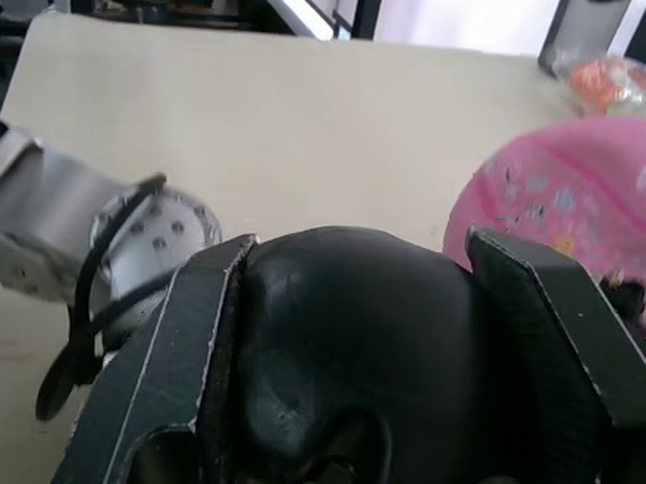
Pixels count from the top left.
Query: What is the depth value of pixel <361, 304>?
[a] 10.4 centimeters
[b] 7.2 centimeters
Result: b
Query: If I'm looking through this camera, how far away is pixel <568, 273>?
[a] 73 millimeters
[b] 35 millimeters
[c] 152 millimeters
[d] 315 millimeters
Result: a
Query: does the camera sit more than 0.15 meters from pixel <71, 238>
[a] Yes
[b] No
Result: a
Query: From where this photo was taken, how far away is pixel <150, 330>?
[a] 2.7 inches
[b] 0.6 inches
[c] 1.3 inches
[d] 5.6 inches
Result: a
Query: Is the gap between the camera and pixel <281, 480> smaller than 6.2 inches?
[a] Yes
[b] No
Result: a
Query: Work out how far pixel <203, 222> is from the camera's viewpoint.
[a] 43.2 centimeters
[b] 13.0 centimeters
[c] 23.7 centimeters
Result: c
